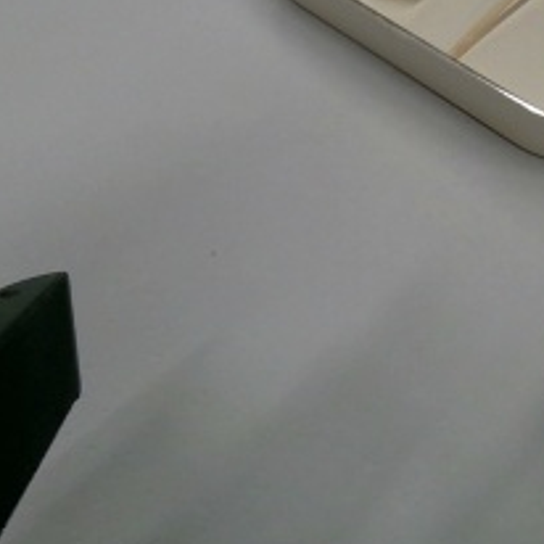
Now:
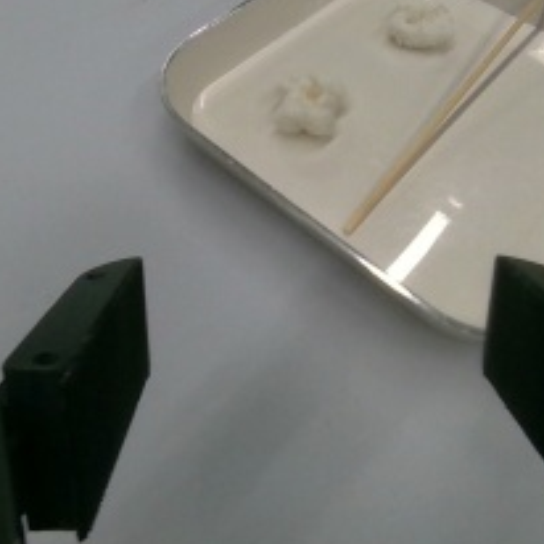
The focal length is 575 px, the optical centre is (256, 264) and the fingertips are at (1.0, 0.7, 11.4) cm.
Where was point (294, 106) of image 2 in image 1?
out of view
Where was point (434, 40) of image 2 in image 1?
out of view
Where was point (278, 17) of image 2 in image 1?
out of view
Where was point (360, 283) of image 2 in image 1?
[474, 126]
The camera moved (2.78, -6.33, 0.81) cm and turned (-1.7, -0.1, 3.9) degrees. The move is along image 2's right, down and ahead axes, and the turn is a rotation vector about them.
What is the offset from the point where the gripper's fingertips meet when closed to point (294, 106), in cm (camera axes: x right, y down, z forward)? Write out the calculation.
In image 1: out of view, so can't triangulate
Estimated depth ≈ 18.8 cm
Right of the camera = (x - centre x) · depth / focal length = (294 - 256) · 18.8 / 575 = 1.2 cm
Down from the camera = (y - centre y) · depth / focal length = (106 - 264) · 18.8 / 575 = -5.2 cm
Offset = (right, down, depth) - fingertips = (1.2, -5.2, 18.8) - (1.0, 0.7, 11.4) = (0.2, -5.9, 7.4) cm
If I closed now, would that point be between the fingertips? no
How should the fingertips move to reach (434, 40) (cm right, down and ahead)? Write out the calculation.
In image 1: out of view, so can't triangulate
Estimated depth ≈ 21.5 cm
Right of the camera = (x - centre x) · depth / focal length = (434 - 256) · 21.5 / 575 = 6.7 cm
Down from the camera = (y - centre y) · depth / focal length = (40 - 264) · 21.5 / 575 = -8.4 cm
Offset = (right, down, depth) - fingertips = (6.7, -8.4, 21.5) - (1.0, 0.7, 11.4) = (5.7, -9.1, 10.1) cm
If I closed now, would that point be between the fingertips? no
